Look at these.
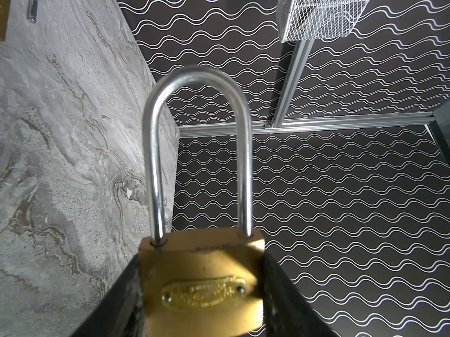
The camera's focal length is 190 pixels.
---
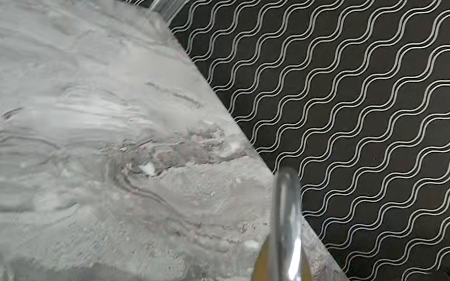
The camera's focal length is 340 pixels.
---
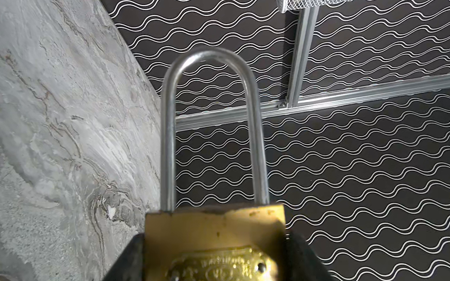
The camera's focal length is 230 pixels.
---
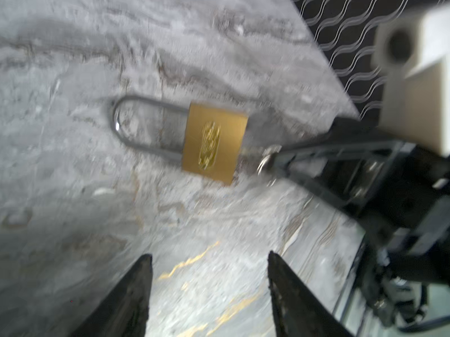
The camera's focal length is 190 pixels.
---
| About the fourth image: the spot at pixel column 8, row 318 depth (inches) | 4.1 |
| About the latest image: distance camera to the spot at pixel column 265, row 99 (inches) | 12.1 |
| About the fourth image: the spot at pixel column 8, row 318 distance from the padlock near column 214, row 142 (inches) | 6.3 |
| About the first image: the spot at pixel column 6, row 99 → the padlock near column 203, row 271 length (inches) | 9.1 |
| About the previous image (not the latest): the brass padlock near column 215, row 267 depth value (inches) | 3.5 |
